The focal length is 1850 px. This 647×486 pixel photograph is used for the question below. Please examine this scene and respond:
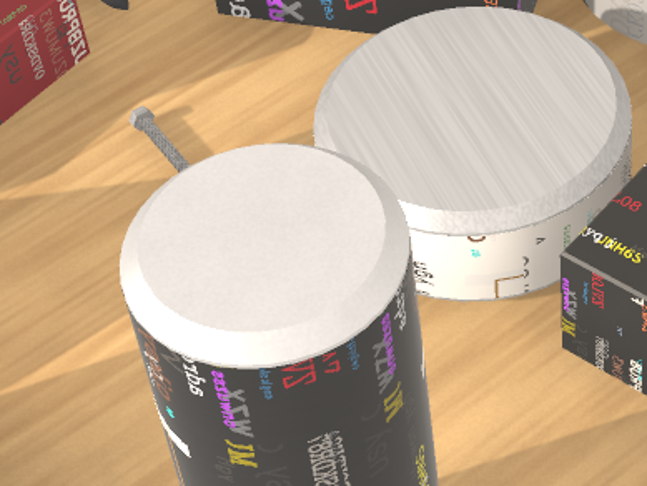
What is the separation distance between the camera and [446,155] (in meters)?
0.478

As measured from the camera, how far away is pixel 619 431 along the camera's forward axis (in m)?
0.458

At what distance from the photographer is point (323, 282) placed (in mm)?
324

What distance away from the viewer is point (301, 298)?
1.058 ft

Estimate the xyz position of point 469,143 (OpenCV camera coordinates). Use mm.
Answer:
(38, -26, 480)

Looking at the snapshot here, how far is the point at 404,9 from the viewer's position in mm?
550

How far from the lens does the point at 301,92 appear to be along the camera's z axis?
550mm

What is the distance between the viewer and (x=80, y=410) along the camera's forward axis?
48.1 centimetres

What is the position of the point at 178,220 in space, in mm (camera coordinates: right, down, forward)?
(-26, -4, 338)

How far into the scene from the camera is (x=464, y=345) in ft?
1.578

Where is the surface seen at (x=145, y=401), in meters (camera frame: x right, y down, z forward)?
(-0.046, 0.041, 0.480)

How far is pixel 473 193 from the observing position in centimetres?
46.8
